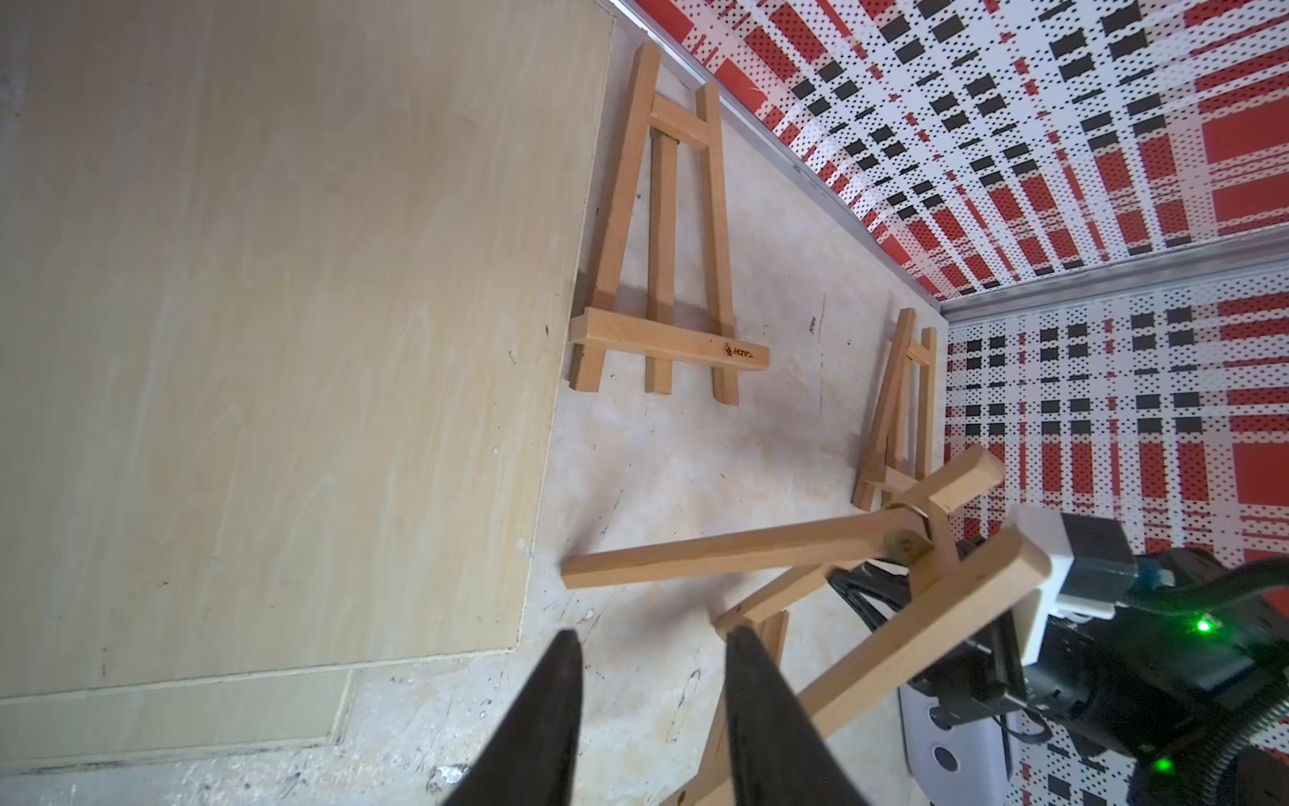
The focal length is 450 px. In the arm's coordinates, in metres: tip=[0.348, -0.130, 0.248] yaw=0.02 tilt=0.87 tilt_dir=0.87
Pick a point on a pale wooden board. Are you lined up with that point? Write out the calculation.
Pale wooden board: at (275, 712)
Going straight down, the gripper lands at: (419, 536)
Gap right in the image ≈ -0.061 m
Gap up in the image ≈ -0.076 m
Image right, in the arm's axes = (cos(yaw), sin(yaw)) = (cos(0.02), sin(0.02)) = (1.000, 0.020)
Image up, in the arm's axes = (-sin(yaw), cos(yaw)) = (-0.020, 1.000)
Move = gap right * image right + gap up * image up = -0.061 * (1.000, 0.020) + (-0.076) * (-0.020, 1.000) = (-0.059, -0.077) m
New position = tip + move = (0.348, -0.130) + (-0.059, -0.077) = (0.289, -0.207) m
Length of the move = sqrt((-0.059)^2 + (-0.077)^2) = 0.097 m
Lined up (within 0.02 m)? 0.097 >= 0.02, so no
